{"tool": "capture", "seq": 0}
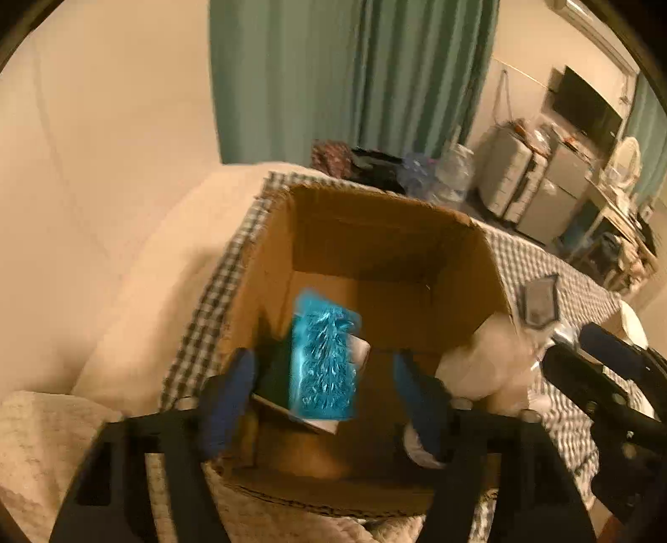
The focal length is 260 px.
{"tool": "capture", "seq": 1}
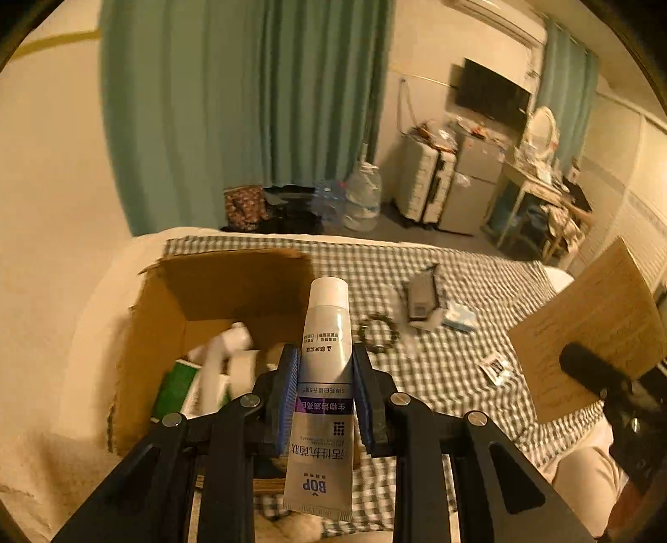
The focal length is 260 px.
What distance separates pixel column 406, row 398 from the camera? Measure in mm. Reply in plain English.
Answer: Measured from the camera, pixel column 406, row 398 is 79 mm away.
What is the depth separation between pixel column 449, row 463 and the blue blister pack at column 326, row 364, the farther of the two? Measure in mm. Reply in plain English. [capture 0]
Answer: Relative to pixel column 449, row 463, the blue blister pack at column 326, row 364 is further back by 130 mm.
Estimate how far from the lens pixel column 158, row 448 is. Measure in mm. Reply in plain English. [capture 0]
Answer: The distance between the lens and pixel column 158, row 448 is 55 mm.
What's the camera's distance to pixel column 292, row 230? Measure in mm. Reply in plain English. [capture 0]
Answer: From where the picture was taken, pixel column 292, row 230 is about 286 mm away.
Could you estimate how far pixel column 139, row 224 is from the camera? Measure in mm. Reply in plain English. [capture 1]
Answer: Pixel column 139, row 224 sits 642 mm from the camera.
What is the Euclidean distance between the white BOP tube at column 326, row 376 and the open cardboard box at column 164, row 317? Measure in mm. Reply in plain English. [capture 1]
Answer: Measured point to point, the white BOP tube at column 326, row 376 and the open cardboard box at column 164, row 317 are 305 mm apart.
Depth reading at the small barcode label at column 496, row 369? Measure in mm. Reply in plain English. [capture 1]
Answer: The z-distance from the camera to the small barcode label at column 496, row 369 is 383 mm.
